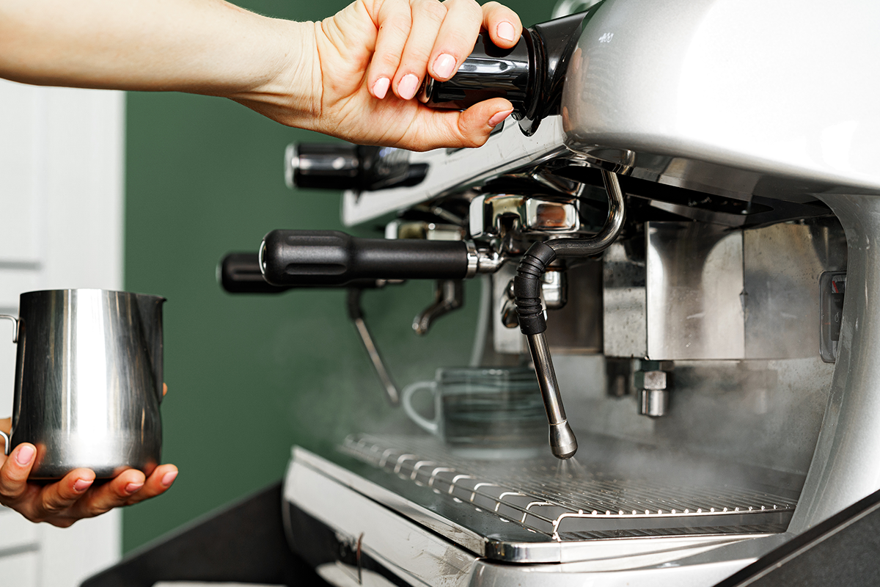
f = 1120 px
1. How big is the black control knob @ (x=514, y=73) along its longest side? A rough figure will do.
10 cm
2. How big is the black portafilter handle @ (x=356, y=259) along its longest side? A rough figure will do.
13 cm
3. How big is the glass cup @ (x=482, y=407) along its longest side? A rough figure will do.
12 cm
4. 10 cm: is the black control knob @ (x=514, y=73) wider than that? True or false?
False
